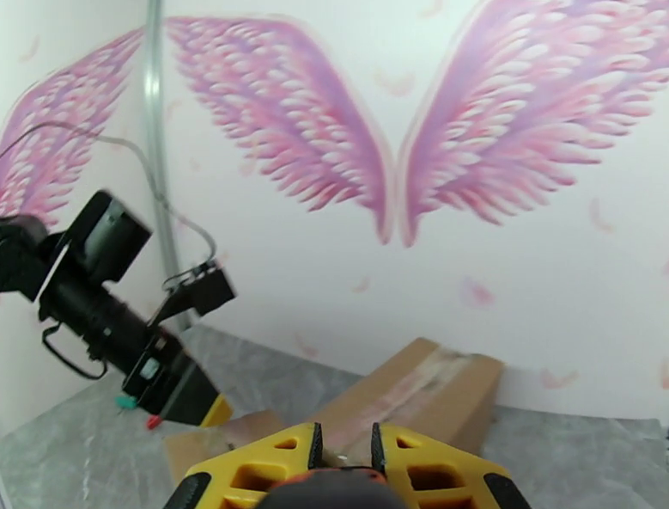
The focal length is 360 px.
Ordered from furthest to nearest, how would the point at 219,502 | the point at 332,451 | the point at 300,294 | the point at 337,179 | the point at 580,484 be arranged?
the point at 300,294 → the point at 337,179 → the point at 580,484 → the point at 332,451 → the point at 219,502

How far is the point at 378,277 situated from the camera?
1.975 feet

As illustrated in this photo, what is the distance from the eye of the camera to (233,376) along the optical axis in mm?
688

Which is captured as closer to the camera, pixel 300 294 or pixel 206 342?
pixel 300 294

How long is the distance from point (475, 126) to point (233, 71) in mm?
489

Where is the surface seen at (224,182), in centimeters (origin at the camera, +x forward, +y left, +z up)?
(73.1, 23.2, 15.1)

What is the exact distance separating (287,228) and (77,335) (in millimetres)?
464

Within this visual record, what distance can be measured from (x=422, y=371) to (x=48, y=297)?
408 mm

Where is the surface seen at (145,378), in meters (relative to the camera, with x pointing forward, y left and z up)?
(0.250, 0.154, -0.100)

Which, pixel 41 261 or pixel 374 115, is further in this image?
pixel 374 115

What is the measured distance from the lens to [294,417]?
566 mm

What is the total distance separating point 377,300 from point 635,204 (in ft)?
1.481

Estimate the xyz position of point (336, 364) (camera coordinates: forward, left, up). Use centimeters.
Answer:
(70.1, -0.3, -21.7)

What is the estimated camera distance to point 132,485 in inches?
15.17

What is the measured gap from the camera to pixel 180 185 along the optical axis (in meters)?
0.814

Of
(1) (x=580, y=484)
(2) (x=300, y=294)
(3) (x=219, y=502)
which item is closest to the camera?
(3) (x=219, y=502)

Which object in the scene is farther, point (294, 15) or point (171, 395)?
point (294, 15)

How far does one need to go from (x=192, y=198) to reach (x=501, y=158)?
66.4 cm

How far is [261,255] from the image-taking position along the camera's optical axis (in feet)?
2.390

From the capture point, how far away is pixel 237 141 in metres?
0.687

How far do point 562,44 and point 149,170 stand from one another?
35.99 inches

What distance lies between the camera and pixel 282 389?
64.0 cm

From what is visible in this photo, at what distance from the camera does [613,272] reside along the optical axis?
395mm
